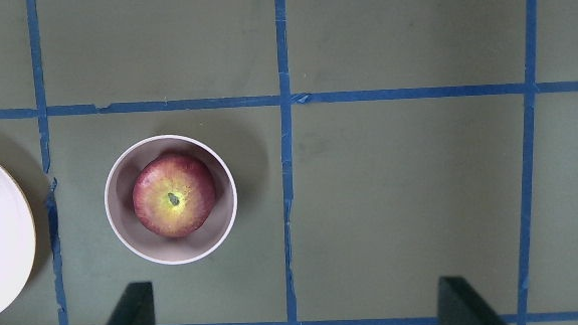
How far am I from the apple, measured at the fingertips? 0.258 m
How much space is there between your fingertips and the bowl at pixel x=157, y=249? 0.301 m
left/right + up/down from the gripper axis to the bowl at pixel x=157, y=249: 0.109 m to the left and 0.089 m down
